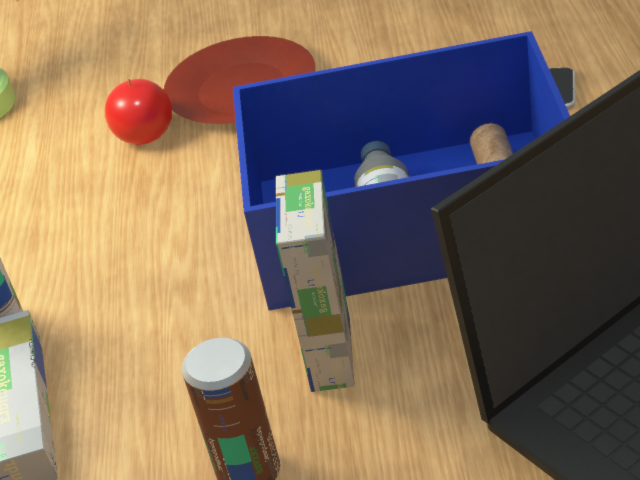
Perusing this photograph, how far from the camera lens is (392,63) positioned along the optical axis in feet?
4.036

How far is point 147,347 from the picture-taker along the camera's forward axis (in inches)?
45.21

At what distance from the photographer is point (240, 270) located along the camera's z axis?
3.969 ft

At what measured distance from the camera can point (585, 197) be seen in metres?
0.987

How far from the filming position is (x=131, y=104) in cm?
135.0

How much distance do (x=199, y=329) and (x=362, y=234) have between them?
0.178 metres

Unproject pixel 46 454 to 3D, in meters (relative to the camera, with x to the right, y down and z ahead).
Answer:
(-0.224, 0.176, 1.023)

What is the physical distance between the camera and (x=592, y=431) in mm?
980

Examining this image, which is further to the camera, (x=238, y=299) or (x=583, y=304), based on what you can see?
(x=238, y=299)

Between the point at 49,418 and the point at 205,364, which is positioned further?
the point at 49,418

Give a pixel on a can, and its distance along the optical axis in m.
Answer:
(231,410), 0.931 m

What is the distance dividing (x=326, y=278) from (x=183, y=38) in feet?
2.166

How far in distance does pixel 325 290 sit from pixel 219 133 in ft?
1.443

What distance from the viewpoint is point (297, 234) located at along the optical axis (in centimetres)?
96.8

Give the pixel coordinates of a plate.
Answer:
[227, 68]

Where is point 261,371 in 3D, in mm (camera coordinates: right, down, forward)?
(-52, 116, 1103)

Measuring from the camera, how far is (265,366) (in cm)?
110.7

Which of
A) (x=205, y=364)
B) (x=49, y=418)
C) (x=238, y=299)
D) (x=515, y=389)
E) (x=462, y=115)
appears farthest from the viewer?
(x=462, y=115)

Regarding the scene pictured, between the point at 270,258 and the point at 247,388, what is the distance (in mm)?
212
